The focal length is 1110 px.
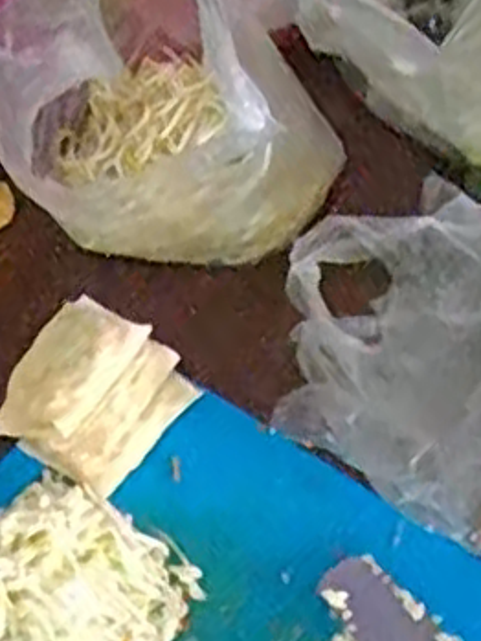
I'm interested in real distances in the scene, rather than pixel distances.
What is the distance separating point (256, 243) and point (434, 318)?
0.407 feet

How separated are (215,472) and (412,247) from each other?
0.150 meters

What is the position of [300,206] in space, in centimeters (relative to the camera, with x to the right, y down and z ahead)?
(3.4, -6.5, 63.4)

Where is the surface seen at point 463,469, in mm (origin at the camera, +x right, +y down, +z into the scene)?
(101, 67, 503)

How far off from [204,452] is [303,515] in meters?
0.061

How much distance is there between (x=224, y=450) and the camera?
55.8 centimetres

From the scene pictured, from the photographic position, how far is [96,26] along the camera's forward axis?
0.578m

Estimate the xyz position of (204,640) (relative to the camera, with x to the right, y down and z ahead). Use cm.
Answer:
(-1.6, 14.6, 50.5)

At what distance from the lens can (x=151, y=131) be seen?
0.629 meters

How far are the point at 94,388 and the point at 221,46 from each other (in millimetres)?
176

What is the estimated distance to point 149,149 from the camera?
627mm

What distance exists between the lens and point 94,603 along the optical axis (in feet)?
1.622

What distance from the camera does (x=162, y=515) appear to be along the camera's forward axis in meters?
0.541

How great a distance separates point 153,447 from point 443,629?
16.5 cm

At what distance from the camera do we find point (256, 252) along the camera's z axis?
2.091 ft

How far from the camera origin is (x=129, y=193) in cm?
61.2

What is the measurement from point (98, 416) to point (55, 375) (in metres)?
0.029

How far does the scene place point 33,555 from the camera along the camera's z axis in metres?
0.500
